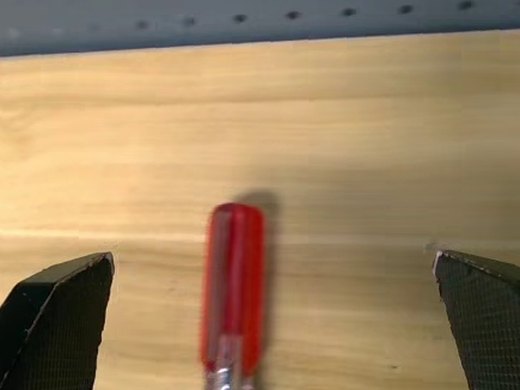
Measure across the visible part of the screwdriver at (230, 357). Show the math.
Actual size ≈ 2.2 cm
Edge pixels: (200, 356), (259, 359)
Size in the image = √((259 - 200)² + (359 - 356)²) = 59 px
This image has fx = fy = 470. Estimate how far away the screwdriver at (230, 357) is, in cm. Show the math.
Distance = focal length · actual size / size in the image = 470 · 2.2 / 59 = 17.5 cm
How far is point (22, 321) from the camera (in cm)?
6.8
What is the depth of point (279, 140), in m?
0.217
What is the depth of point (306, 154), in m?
0.212
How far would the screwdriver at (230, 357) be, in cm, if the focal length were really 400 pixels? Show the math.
Distance = focal length · actual size / size in the image = 400 · 2.2 / 59 = 14.9 cm
